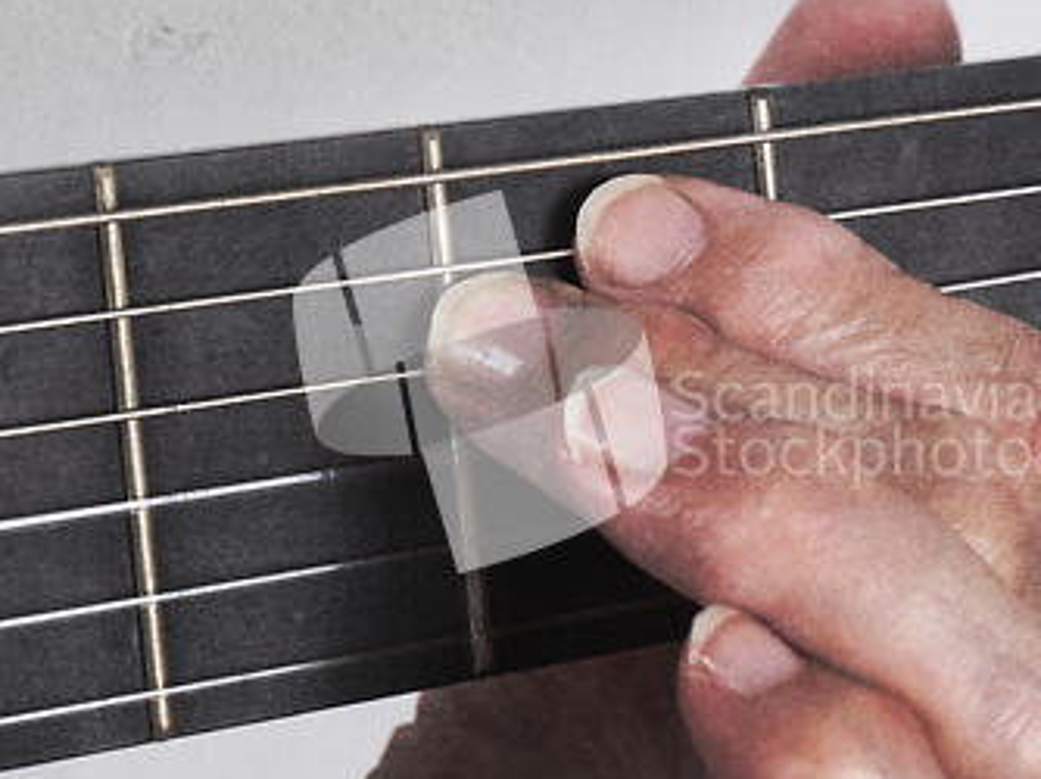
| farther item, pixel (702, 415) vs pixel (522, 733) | pixel (522, 733) |
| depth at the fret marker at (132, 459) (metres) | 0.16 |
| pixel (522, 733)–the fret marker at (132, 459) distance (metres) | 0.06 |
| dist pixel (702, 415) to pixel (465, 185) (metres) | 0.03 |
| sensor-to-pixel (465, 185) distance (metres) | 0.17 |
